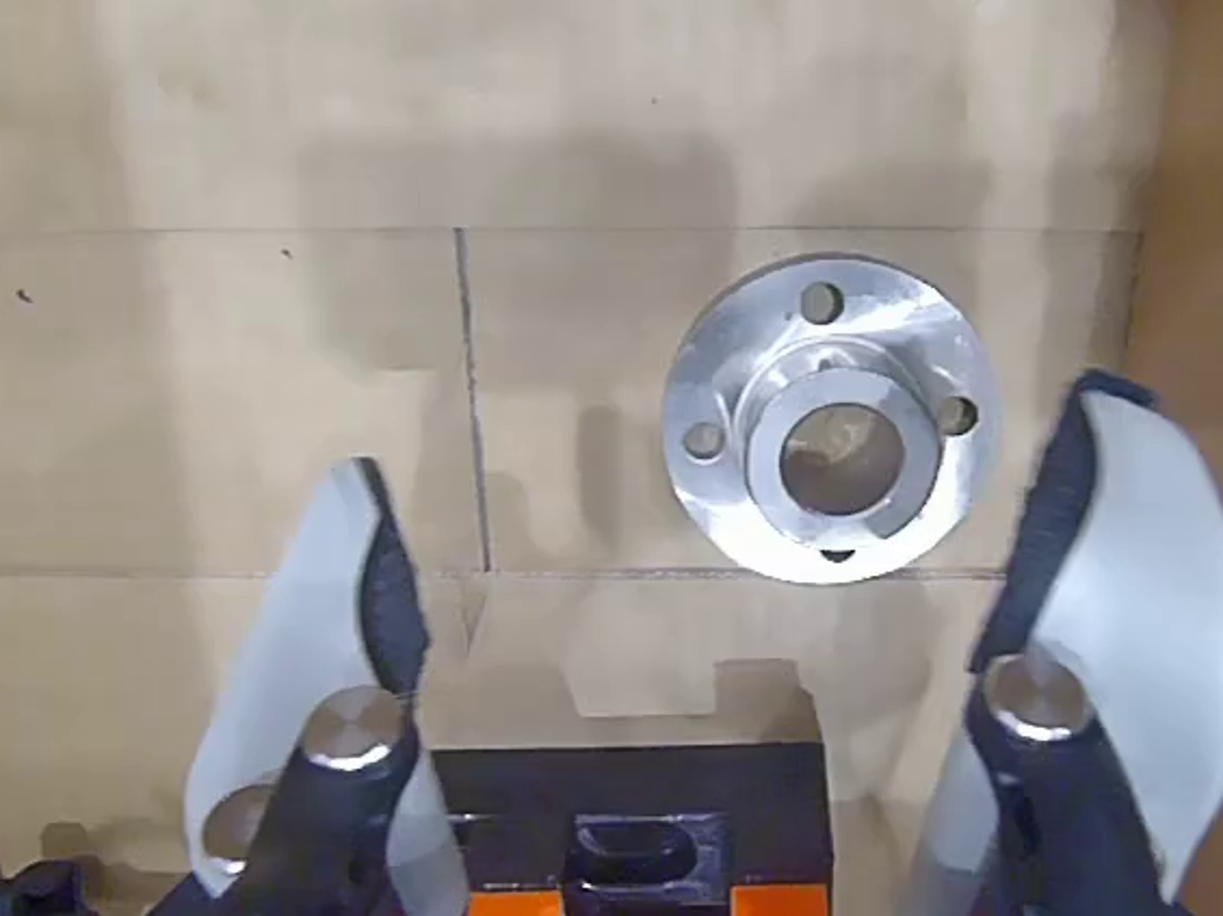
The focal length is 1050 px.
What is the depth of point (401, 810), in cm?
8.7
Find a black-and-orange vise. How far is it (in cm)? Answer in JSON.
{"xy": [637, 845], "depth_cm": 19.1}
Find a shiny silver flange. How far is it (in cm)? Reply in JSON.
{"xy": [830, 438], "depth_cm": 18.1}
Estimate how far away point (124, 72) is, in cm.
16.2
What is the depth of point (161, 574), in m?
0.195
